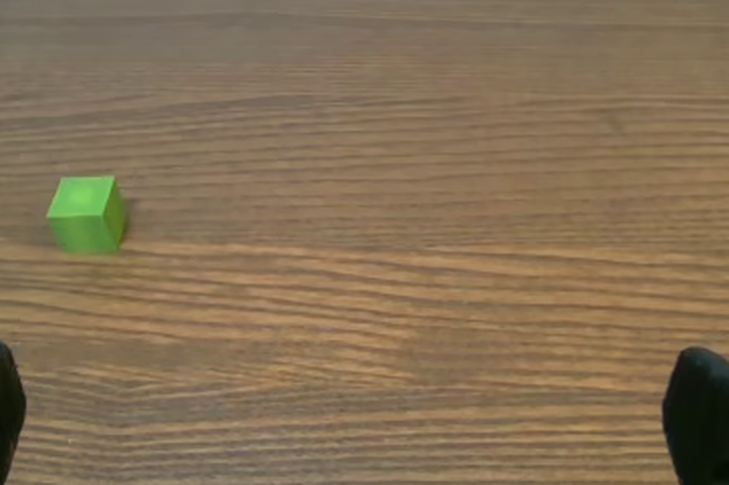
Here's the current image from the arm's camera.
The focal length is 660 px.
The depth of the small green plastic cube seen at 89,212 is 12.2 inches.
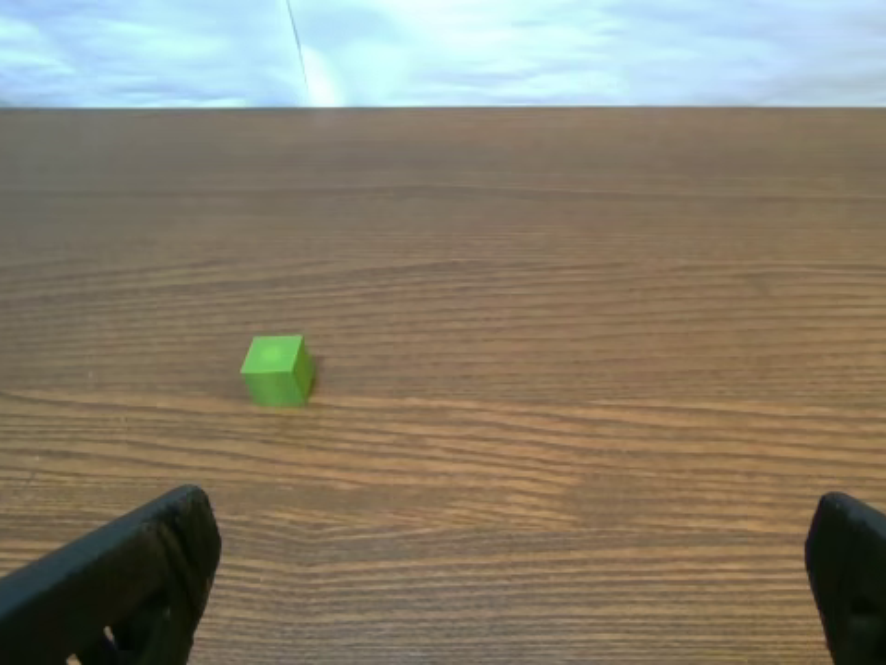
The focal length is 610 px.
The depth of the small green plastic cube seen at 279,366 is 12.2 inches.
